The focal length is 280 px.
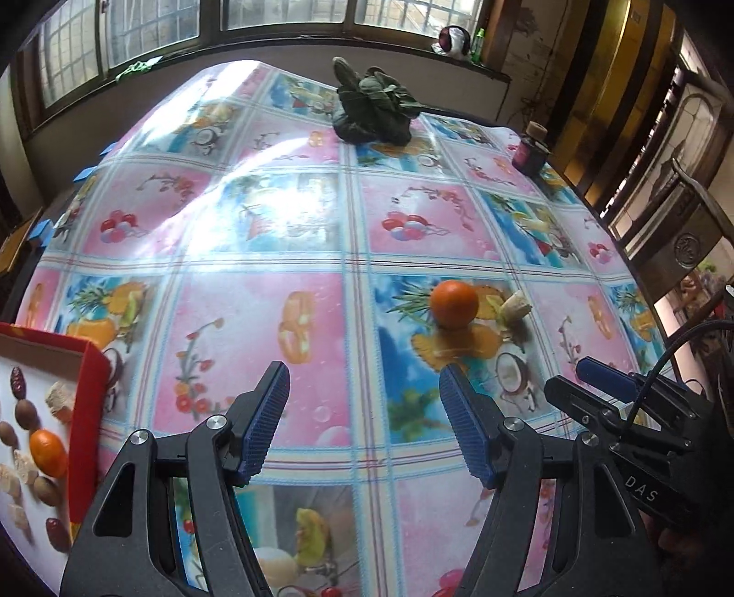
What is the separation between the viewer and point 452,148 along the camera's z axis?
388 millimetres

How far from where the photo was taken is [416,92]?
988 mm

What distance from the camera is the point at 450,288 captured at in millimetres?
181

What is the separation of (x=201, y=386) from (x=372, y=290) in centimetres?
13.7

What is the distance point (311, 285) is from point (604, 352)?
0.936ft

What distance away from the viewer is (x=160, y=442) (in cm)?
6.2

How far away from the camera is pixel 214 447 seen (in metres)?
0.06

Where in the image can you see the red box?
(85, 413)

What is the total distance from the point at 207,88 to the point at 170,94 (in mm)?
79

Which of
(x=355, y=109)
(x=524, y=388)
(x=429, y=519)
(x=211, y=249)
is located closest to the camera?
(x=429, y=519)

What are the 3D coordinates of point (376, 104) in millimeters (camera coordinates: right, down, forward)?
(18, -271, 325)

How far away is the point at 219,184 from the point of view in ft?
0.86

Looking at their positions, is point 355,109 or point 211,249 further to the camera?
point 355,109

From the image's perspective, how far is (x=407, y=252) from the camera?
23.4cm

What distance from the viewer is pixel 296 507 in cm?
12.0

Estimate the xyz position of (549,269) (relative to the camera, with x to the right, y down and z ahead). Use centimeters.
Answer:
(19.8, -3.2, 25.4)

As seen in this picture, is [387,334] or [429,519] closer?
[429,519]

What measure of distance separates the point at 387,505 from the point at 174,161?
14.98 inches
